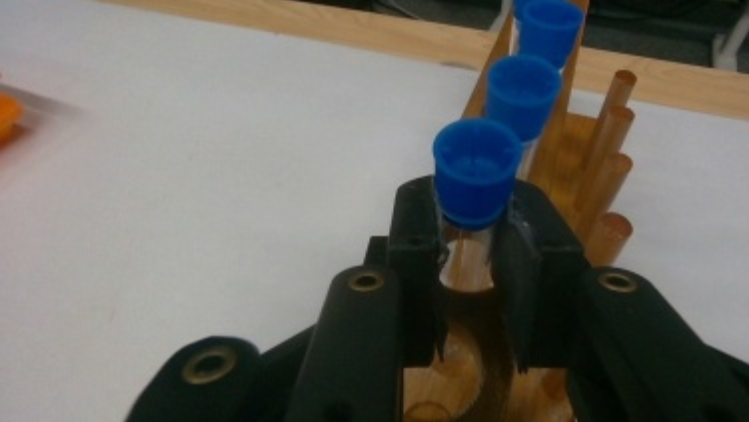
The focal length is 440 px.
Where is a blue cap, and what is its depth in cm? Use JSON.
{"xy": [478, 151], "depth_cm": 7.1}
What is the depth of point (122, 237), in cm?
22.6
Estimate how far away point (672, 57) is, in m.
1.492
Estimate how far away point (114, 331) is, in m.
0.191
